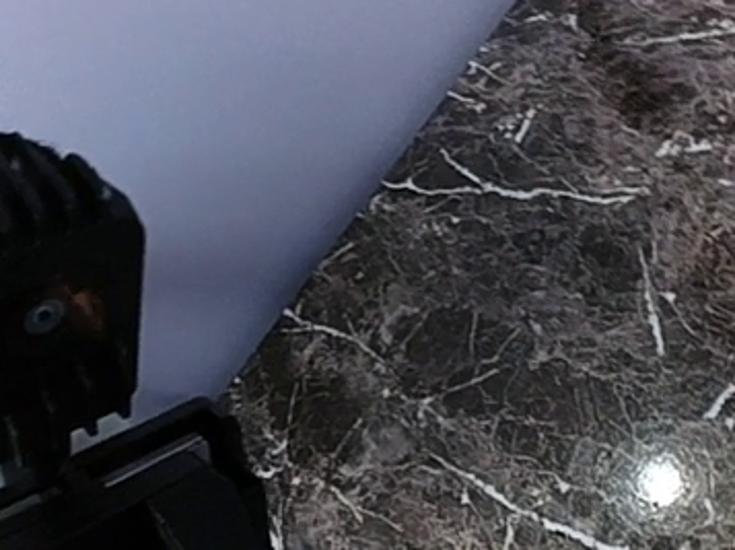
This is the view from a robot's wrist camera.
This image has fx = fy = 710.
**Tell me how far into the scene point (89, 509) sits, measured from the camera. I need it in cm. Digits only.**
13.8

**Tell me how far into the scene point (628, 386) sits, measured from the camera. I need it in cm. Digits only.**
41.9

**Tell me how far into the scene point (517, 340) sits, measured from the camera. I need it in cm. Digits only.**
49.5

**Tell me how far into the scene point (729, 324) sits, measured from the camera. I need it in cm. Digits only.**
39.5

**Tell me how far into the scene point (674, 384) sits, measured from the camera. I need it in cm. Digits only.**
40.0

**Tell me how far into the scene point (569, 491) sits, measured from the camera. I need it in cm. Digits only.**
40.7

**How far away from the viewer does point (663, 69) sit? I need it in cm. Digits only.**
53.7

